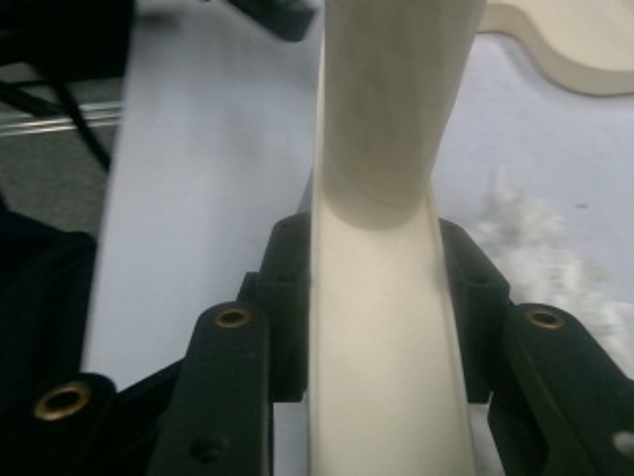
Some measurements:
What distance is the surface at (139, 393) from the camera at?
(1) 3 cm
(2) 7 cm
(2) 7 cm
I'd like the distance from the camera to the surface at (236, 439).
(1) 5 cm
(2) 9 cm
(1) 5 cm
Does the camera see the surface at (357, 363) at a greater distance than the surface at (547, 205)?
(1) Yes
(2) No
(2) No
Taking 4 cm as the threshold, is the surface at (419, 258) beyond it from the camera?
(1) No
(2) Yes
(2) Yes
